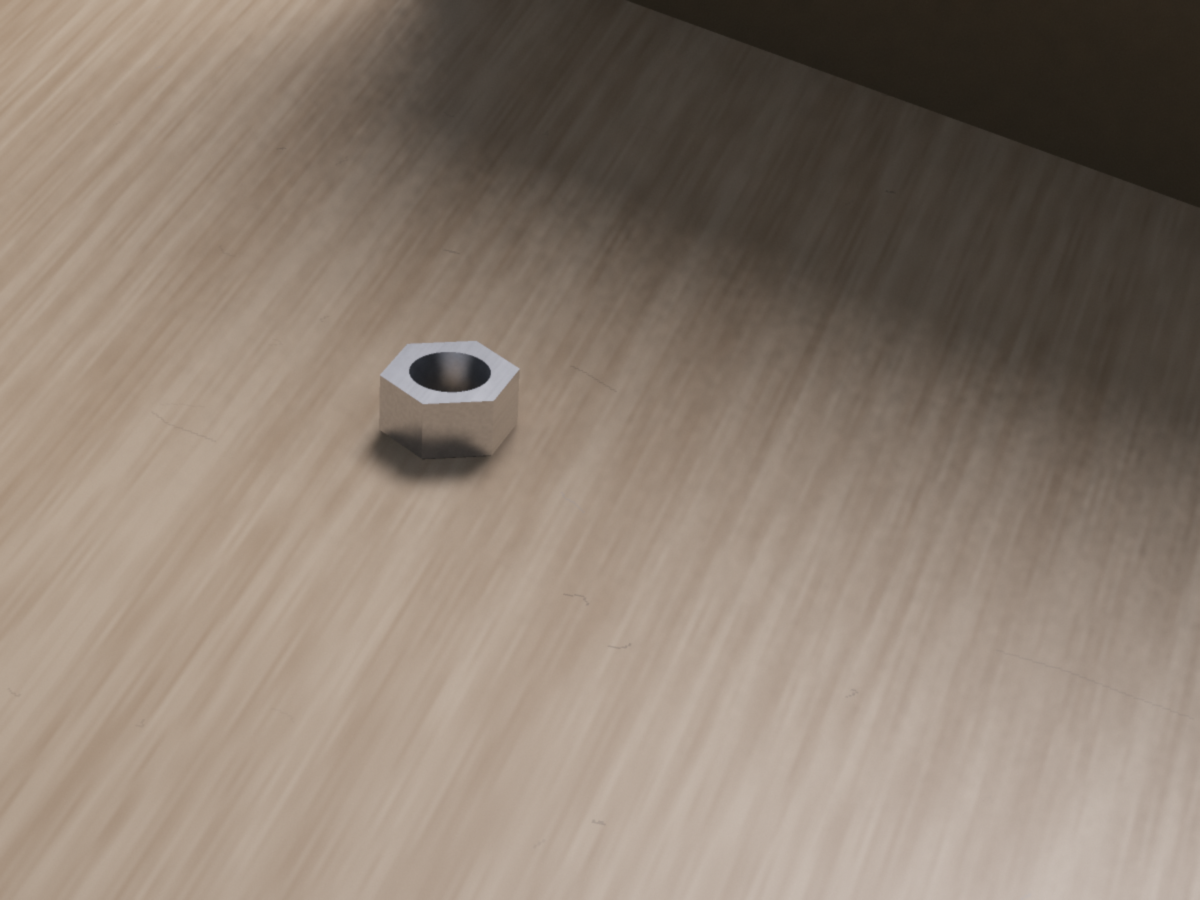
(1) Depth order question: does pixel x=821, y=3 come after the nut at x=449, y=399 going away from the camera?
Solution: Yep
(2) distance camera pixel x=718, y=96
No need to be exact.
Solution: Close to 66 centimeters.
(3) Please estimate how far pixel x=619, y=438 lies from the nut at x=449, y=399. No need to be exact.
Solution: It comes to 3 centimeters.
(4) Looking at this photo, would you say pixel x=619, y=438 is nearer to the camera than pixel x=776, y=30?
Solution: Yep
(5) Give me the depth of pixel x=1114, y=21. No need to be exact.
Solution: I'd say 62 centimeters.
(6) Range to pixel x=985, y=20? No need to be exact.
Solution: Pixel x=985, y=20 sits about 64 centimeters away.
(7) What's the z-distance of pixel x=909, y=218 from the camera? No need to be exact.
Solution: It's about 62 centimeters away.
